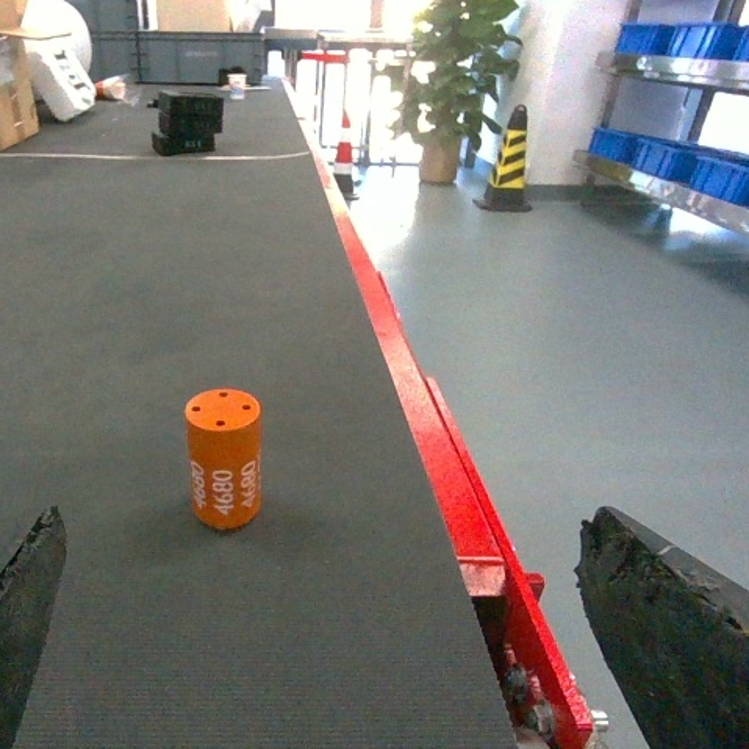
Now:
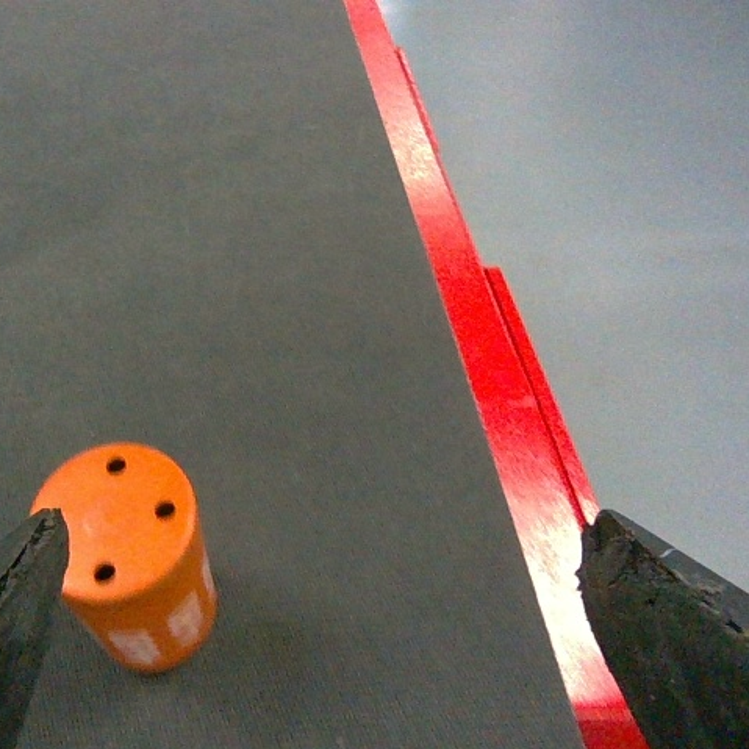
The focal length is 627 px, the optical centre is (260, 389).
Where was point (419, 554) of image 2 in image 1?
[375, 492]
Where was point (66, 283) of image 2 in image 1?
[172, 375]
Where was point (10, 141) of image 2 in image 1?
[134, 309]
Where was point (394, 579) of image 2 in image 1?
[360, 502]
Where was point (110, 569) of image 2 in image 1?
[223, 422]
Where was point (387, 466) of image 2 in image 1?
[358, 457]
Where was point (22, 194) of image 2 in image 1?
[143, 334]
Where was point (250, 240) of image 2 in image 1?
[282, 359]
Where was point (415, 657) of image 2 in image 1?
[369, 531]
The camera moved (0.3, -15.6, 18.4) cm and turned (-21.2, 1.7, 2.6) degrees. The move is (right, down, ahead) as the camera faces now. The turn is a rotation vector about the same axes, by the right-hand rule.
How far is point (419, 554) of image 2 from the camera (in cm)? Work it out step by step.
Same point in image 1: (375, 492)
Lens distortion: small
Without the rotation = (375, 492) rotated by (21.2, -1.7, -2.6) degrees = (356, 252)
Shift in y = 252 − 554 = -302 px
Pixels from centre = 252 − 389 = -137 px
Depth = (focal length × move down − pixels from centre × move ahead) ÷ shift = (627 × (-15.6) − (-137) × 18.4) ÷ (-302) = (-9781.2 − (-2520.8)) ÷ (-302) = -7260.4 ÷ (-302) = 24.0 cm
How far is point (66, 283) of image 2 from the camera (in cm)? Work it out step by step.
Same point in image 1: (172, 375)
Lens distortion: small
Without the rotation = (172, 375) rotated by (21.2, -1.7, -2.6) degrees = (139, 134)
Shift in y = 134 − 283 = -149 px
Pixels from centre = 134 − 389 = -255 px
Depth = (focal length × move down − pixels from centre × move ahead) ÷ shift = (627 × (-15.6) − (-255) × 18.4) ÷ (-149) = (-9781.2 − (-4692)) ÷ (-149) = -5089.2 ÷ (-149) = 34.2 cm
